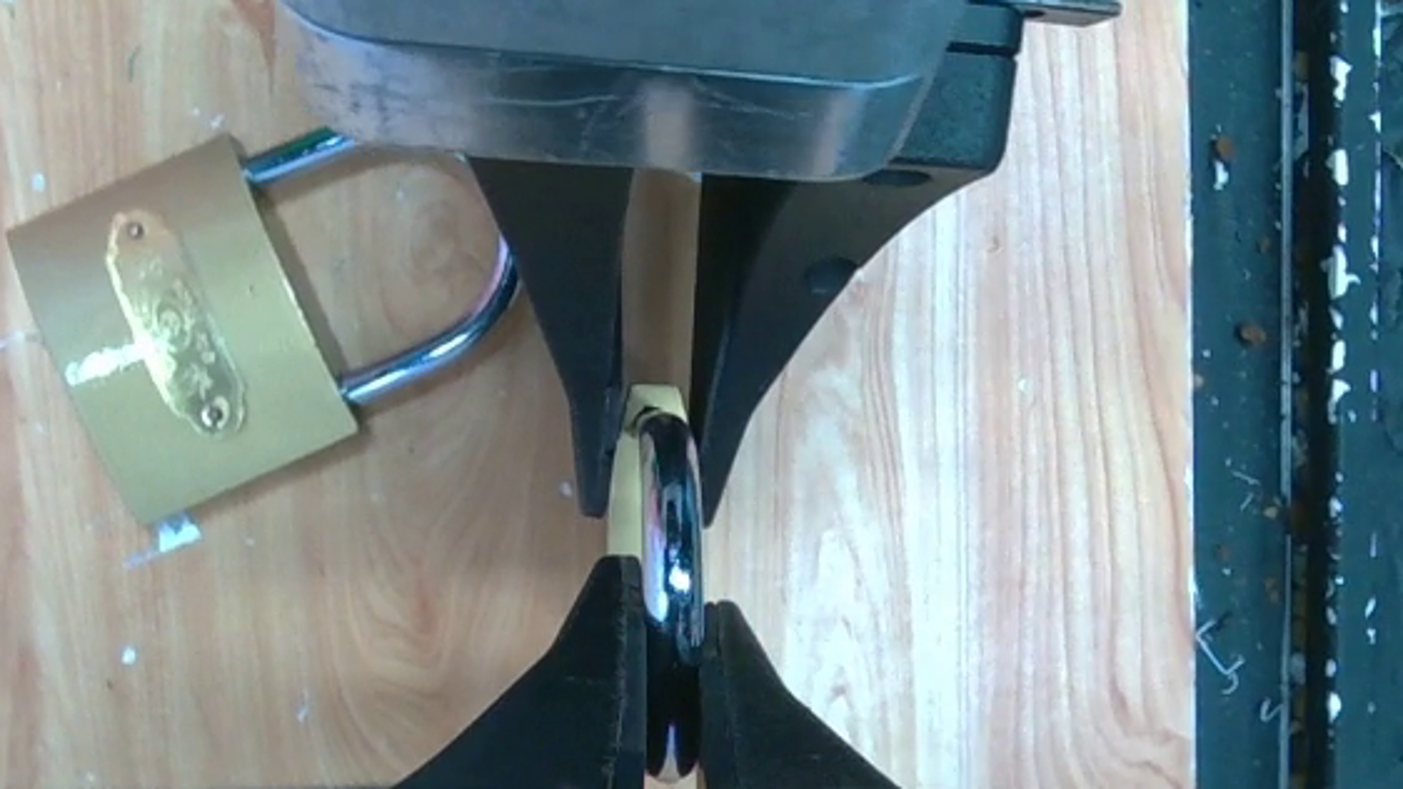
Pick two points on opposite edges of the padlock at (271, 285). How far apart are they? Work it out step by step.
Real size: about 6.5 cm
Edges: (209, 144), (340, 441)
Apparent size = sqrt((340 - 209)^2 + (441 - 144)^2) = 325 px
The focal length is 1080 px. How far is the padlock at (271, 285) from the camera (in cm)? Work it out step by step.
Depth = focal length * real size / apparent size = 1080 * 6.5 / 325 = 21.6 cm
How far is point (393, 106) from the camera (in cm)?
7.2
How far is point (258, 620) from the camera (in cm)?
23.4
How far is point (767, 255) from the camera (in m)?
0.152
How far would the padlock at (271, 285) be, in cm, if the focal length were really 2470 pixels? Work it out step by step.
Depth = focal length * real size / apparent size = 2470 * 6.5 / 325 = 49.4 cm
